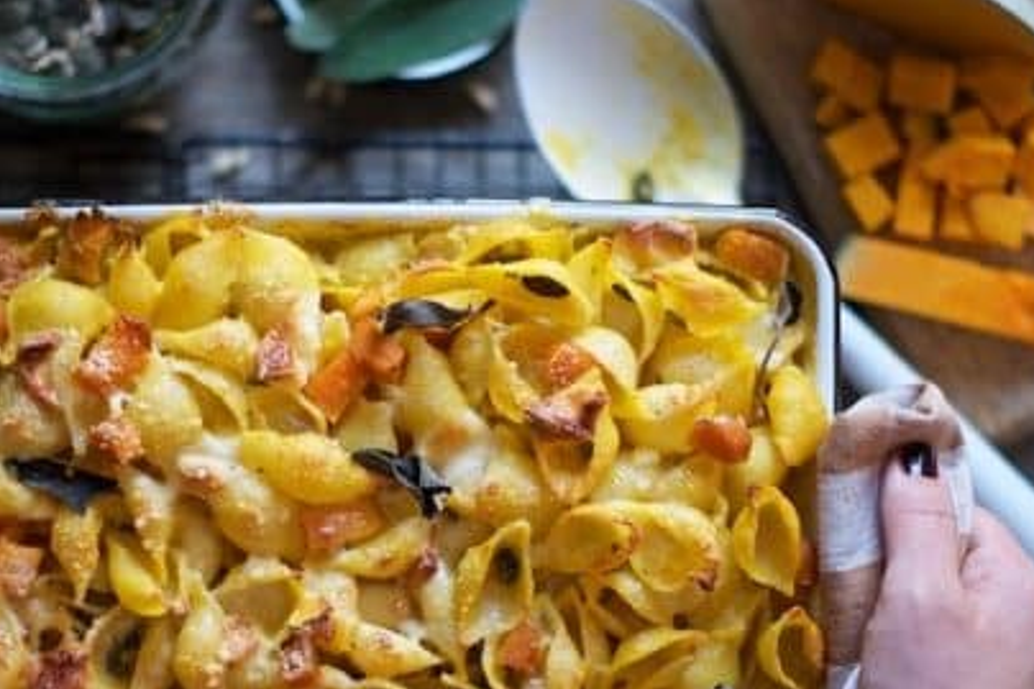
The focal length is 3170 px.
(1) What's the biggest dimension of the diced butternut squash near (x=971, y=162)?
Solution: Approximately 1.2 inches.
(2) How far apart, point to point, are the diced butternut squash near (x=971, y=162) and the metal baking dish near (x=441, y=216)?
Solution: Approximately 8.4 inches.
